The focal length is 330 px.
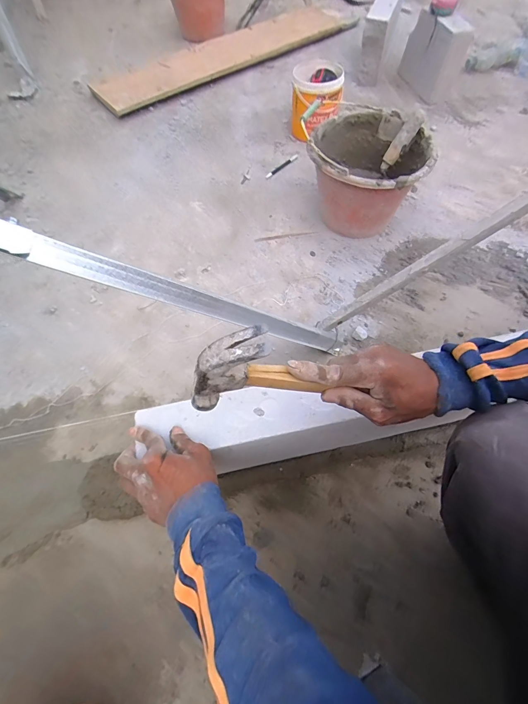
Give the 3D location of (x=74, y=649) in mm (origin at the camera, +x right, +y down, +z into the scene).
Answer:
(-290, 455, 504)

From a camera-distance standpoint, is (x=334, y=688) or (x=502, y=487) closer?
(x=334, y=688)

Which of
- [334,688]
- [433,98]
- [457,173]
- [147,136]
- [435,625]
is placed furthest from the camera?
[433,98]

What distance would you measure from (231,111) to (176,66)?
0.315 m

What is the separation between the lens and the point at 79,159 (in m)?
1.107

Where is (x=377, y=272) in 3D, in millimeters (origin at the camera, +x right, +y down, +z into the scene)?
(287, -200, 834)

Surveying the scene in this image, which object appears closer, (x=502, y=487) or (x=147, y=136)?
(x=502, y=487)

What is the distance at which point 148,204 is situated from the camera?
99.1cm

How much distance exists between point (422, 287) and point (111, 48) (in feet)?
5.999

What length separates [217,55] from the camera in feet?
4.399

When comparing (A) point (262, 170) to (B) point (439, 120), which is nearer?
(A) point (262, 170)

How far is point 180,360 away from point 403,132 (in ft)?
2.422

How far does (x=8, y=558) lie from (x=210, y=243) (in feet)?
2.578

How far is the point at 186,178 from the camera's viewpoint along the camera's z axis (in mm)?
1056

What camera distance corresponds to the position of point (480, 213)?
0.949 metres

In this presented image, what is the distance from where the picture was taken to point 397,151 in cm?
80.3

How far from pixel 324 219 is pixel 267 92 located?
0.799 metres

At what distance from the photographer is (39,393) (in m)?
0.705

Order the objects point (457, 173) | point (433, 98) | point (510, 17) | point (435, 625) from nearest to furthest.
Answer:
1. point (435, 625)
2. point (457, 173)
3. point (433, 98)
4. point (510, 17)

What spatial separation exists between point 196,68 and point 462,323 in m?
1.393

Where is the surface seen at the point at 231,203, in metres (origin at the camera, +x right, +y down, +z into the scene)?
(-0.095, -0.442, 0.981)

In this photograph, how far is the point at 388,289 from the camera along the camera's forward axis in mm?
595

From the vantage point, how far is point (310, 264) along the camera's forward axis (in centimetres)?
85.2
